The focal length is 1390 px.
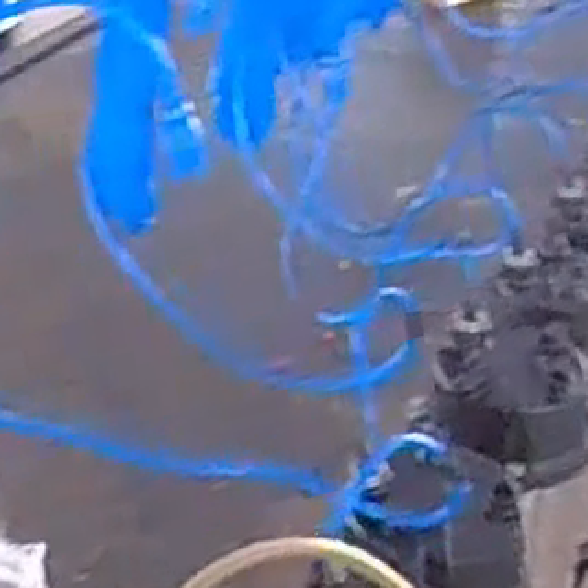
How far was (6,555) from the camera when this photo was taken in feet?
3.49

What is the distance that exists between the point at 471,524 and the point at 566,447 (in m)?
0.16

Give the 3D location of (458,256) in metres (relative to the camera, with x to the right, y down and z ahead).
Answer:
(0.126, -0.029, 1.067)

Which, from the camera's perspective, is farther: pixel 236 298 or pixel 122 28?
pixel 236 298

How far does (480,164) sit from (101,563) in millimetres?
519

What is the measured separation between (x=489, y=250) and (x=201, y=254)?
307 millimetres

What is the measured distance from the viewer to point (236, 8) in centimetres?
119.2

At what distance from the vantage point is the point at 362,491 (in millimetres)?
866

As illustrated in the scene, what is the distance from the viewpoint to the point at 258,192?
50.52 inches

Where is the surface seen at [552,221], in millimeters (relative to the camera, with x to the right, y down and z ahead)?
(232, -65, 1250)

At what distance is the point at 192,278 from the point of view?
1.29 metres

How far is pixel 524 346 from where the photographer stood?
3.385ft

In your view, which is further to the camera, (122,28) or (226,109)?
(226,109)

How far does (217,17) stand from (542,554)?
0.52 m

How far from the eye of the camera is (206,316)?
50.90 inches

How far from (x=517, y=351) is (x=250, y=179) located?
33.7cm

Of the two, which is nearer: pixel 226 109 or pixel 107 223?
pixel 107 223

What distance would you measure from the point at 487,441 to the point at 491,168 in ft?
1.39

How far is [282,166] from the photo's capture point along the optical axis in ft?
4.24

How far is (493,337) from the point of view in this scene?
103.5 cm

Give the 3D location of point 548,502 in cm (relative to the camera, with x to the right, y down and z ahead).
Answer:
(18.3, 14.9, 101.7)
